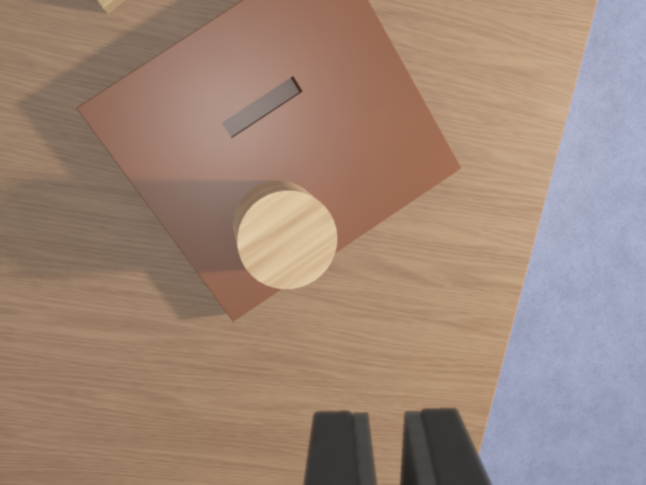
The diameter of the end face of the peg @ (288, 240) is 0.054 m.
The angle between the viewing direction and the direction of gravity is 16°.
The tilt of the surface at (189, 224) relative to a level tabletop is 0°.
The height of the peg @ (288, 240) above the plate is 0.049 m.
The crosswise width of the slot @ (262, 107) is 0.011 m.
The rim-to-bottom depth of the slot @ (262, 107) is 0.015 m.
